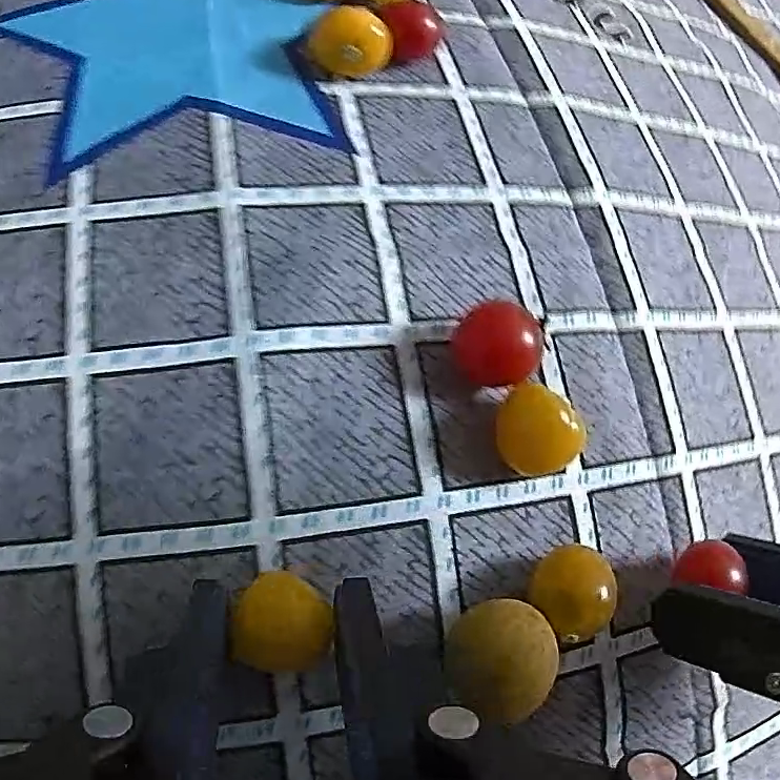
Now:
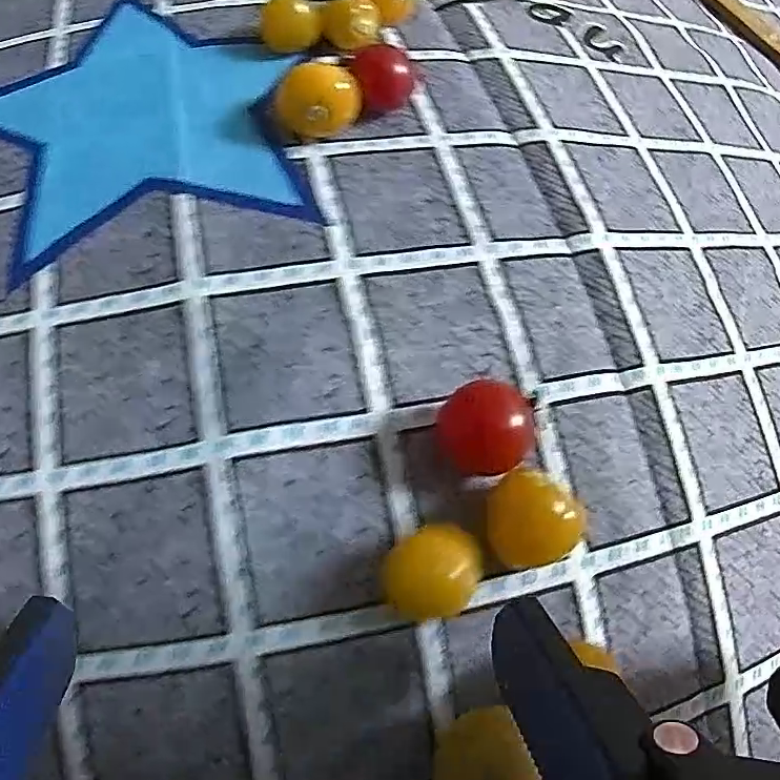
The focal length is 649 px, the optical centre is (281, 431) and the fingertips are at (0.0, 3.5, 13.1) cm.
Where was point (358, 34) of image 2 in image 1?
out of view
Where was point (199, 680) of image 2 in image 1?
[220, 563]
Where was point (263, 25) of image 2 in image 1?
out of view
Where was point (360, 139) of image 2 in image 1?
[386, 83]
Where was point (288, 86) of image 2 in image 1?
[324, 27]
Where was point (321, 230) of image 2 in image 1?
[349, 159]
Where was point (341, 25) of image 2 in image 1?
out of view
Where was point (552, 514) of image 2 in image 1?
[557, 426]
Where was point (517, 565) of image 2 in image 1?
[522, 472]
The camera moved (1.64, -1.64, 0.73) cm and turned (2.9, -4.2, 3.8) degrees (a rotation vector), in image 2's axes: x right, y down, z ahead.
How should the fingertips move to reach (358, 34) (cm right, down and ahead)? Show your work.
Same point in image 1: out of view, so can't triangulate
Depth by eye ≈ 18.6 cm
Right of the camera ≈ 2.6 cm
Down from the camera ≈ -13.2 cm
From the fingertips = (right, down, depth) - fingertips = (2.6, -13.2, 18.6) - (0.0, 3.5, 13.1) = (2.6, -16.7, 5.5) cm
Between the fingers? no
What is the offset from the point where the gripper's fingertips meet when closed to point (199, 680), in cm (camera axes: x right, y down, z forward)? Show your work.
Same point in image 1: (220, 563)
Lens distortion: too large to triangulate
Depth by eye ≈ 12.9 cm
Right of the camera ≈ -1.7 cm
Down from the camera ≈ 5.3 cm
From the fingertips = (right, down, depth) - fingertips = (-1.7, 5.3, 12.9) - (0.0, 3.5, 13.1) = (-1.7, 1.8, -0.2) cm
Between the fingers? maybe
